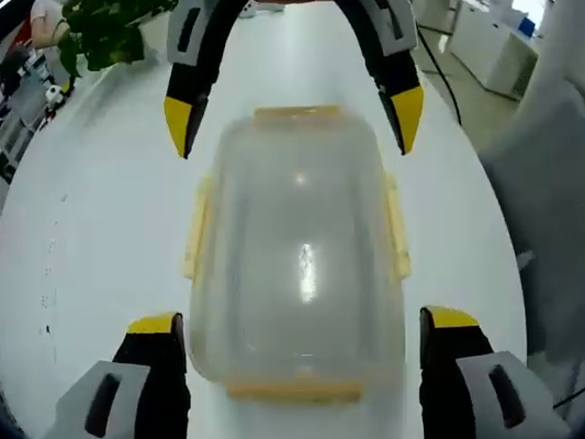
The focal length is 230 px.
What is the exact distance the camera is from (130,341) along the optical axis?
66mm

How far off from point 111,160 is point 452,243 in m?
0.427

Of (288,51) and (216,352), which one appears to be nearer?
(216,352)

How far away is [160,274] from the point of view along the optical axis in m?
0.184

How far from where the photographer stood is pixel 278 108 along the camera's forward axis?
0.845ft

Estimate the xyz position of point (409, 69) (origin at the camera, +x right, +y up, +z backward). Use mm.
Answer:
(65, 82, -97)

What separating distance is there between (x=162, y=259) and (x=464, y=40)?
3067mm

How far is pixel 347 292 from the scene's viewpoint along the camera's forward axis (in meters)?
0.165

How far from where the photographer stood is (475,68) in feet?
4.801

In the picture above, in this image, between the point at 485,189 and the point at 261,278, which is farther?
the point at 485,189

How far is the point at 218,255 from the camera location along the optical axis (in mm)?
186

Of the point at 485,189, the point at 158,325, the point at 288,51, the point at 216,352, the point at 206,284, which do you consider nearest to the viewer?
the point at 158,325

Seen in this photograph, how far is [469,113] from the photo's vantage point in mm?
1321

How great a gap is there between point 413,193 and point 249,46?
0.388 metres

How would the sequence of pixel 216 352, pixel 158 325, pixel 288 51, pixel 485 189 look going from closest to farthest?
pixel 158 325, pixel 216 352, pixel 485 189, pixel 288 51

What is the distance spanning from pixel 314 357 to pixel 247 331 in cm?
5.2

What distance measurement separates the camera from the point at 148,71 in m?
0.353

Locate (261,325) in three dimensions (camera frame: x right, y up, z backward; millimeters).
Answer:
(-23, -78, -159)

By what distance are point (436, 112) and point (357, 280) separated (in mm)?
252

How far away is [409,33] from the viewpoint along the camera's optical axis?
8.0cm

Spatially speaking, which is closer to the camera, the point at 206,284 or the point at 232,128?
the point at 206,284

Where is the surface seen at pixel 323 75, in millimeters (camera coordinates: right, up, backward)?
(43, 206, -286)

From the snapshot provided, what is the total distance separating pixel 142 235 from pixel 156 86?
0.971ft
